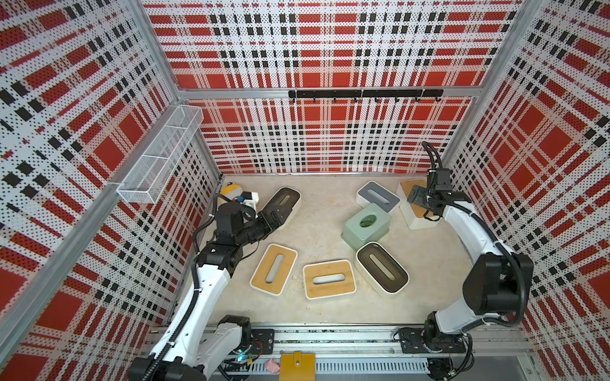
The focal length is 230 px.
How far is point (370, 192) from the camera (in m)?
1.099
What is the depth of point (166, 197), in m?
0.863
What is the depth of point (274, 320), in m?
0.800
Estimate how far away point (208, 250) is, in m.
0.537
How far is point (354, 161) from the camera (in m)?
1.252
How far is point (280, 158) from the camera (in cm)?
122.1
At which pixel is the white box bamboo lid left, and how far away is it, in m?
(271, 275), 0.886 m
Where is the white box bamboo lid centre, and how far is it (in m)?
(335, 277), 0.873 m
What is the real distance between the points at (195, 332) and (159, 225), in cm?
54.8
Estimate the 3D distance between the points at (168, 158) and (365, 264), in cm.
74.1
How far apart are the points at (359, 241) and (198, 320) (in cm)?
59.6
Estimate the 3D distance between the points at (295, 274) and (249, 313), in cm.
20.6
